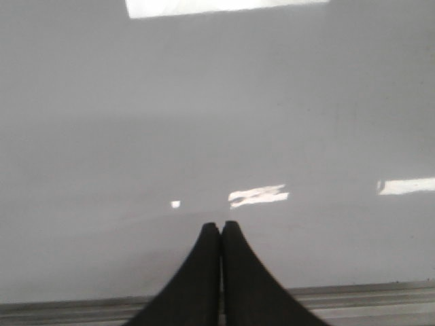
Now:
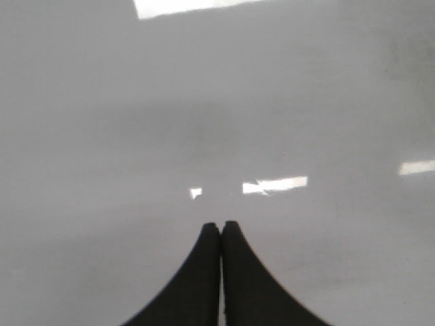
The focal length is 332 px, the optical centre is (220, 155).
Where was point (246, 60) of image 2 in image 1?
out of view
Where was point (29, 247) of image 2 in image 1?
out of view
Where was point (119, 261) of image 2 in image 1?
[70, 180]
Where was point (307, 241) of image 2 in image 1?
[298, 169]
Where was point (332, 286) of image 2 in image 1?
[324, 224]
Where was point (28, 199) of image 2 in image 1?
out of view
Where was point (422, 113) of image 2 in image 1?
out of view
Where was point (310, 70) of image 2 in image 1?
out of view
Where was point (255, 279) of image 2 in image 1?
on the gripper
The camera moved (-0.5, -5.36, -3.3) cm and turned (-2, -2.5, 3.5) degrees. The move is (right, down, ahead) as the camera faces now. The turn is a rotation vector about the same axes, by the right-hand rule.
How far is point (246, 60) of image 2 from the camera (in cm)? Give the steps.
Same point in image 1: out of view, so can't triangulate
Depth ≈ 20.1 cm
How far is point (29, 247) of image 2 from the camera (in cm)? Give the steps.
Same point in image 1: out of view, so can't triangulate
Depth ≈ 20.4 cm
